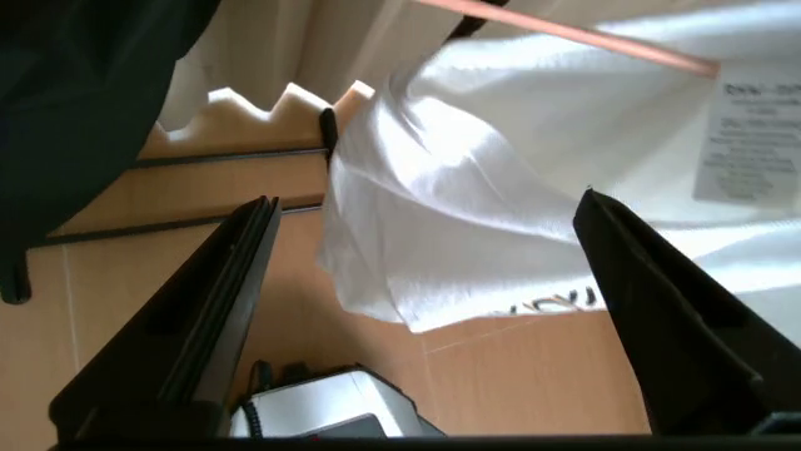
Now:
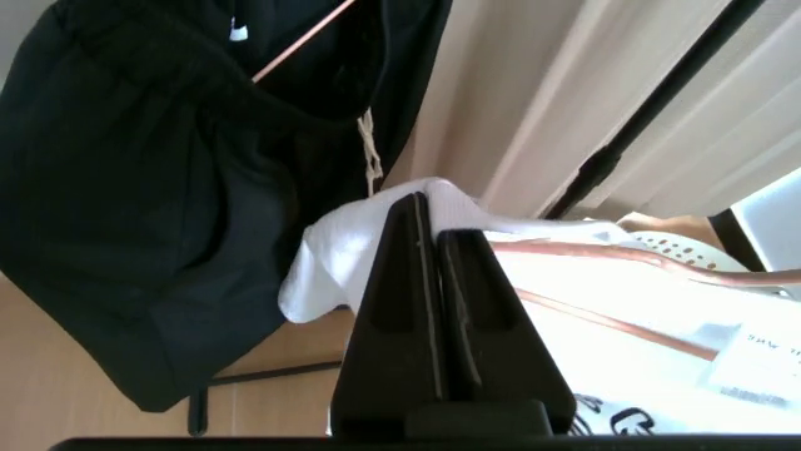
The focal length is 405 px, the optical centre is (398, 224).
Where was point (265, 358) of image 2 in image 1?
[104, 216]
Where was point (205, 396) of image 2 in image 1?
[24, 262]
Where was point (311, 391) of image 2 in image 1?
[168, 253]
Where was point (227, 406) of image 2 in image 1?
[55, 269]
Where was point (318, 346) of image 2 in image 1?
[172, 203]
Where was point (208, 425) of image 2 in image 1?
[32, 291]
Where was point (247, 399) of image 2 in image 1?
[82, 261]
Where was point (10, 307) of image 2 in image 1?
out of view
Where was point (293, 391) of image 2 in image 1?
[143, 252]
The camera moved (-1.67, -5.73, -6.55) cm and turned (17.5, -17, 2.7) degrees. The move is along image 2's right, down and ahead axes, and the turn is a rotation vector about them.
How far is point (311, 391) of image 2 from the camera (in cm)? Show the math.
In image 1: (168, 253)
Lens distortion: small
Without the rotation = (168, 253) rotated by (-17.5, 17, -2.7) degrees = (302, 382)
Disparity in x = 302 - 311 = -9 px, too small to triangulate
Depth: about 108.5 cm
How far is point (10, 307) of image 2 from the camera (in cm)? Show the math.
In image 1: out of view, so can't triangulate
Depth: about 107.9 cm
